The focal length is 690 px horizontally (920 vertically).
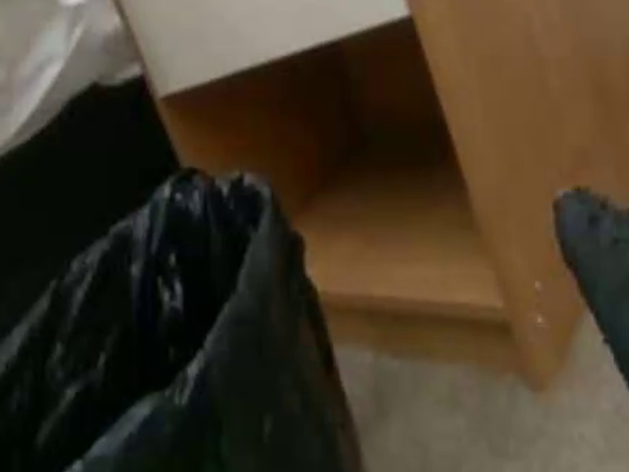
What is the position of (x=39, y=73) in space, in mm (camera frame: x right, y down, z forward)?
(-302, -134, 708)

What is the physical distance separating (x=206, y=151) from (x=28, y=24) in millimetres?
248

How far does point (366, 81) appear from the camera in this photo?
1.01 meters

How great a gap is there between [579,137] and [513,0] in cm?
13.0

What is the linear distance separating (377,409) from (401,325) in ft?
0.25

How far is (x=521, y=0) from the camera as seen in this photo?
614mm

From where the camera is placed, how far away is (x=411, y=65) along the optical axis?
952mm

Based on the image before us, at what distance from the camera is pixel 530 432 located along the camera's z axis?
1.973 ft

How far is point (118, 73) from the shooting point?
834mm

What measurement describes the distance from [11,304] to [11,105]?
0.615 feet

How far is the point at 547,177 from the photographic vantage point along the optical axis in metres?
0.63

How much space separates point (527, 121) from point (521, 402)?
0.600 ft

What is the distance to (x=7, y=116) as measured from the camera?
0.70 metres

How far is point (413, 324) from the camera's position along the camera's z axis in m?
0.73

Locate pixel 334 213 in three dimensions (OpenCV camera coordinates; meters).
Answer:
(0.021, -0.022, 0.886)

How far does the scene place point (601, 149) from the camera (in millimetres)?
698

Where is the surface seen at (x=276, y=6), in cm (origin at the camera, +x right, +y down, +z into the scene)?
(-3.6, -15.4, 60.4)
